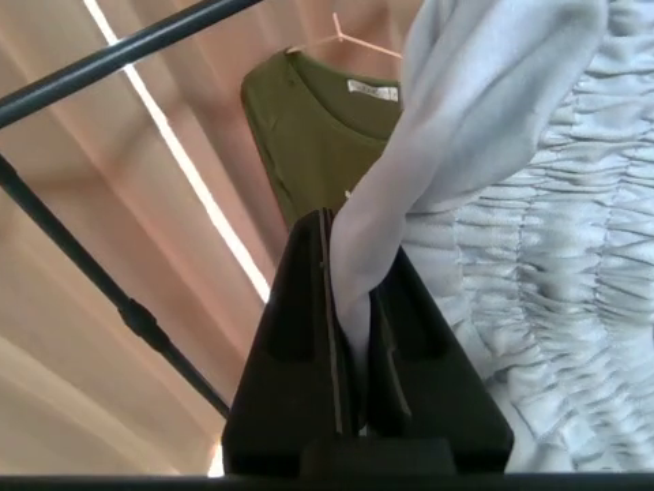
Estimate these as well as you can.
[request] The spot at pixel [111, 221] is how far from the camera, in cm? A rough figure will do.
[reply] The camera is 72 centimetres from the spot at pixel [111, 221].
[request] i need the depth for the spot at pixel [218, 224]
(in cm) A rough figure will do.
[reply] That's 78 centimetres.
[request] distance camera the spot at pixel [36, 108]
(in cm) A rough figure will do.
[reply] 40 centimetres, roughly.
